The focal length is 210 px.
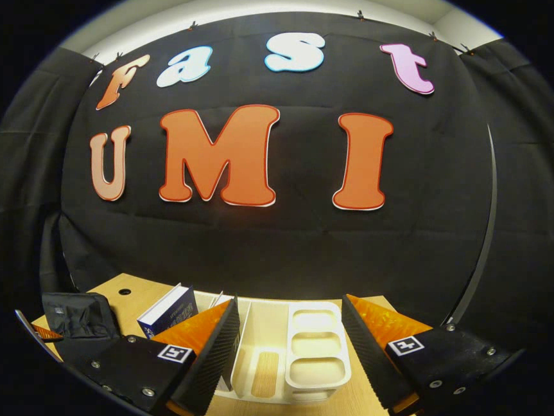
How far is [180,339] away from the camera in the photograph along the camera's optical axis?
8.1 centimetres

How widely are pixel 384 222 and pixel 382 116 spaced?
0.349m

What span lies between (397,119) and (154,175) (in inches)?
29.45

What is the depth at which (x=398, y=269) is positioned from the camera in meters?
0.570

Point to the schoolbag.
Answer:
(74,316)

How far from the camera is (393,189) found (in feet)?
1.689

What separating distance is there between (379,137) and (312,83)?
251mm

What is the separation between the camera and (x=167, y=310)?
0.259 meters

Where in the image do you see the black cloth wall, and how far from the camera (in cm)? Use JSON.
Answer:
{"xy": [281, 243], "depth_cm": 56.9}

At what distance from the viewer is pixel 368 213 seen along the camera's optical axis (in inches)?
21.04

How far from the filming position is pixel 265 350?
14.49 inches

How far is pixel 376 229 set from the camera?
1.786ft

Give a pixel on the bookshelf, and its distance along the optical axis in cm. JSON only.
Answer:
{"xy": [312, 350], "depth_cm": 24.8}

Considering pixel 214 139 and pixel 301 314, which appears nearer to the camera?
pixel 301 314

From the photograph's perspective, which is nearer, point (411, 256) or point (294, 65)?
point (294, 65)

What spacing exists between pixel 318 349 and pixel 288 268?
347mm

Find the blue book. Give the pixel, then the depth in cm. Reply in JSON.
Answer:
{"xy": [169, 310], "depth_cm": 26.4}

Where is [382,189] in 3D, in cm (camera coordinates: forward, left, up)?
(51.7, -29.3, 5.7)

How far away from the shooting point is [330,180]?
522mm

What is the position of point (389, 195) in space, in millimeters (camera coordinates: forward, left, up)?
(519, -318, 40)

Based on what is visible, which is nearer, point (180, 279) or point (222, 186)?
point (222, 186)
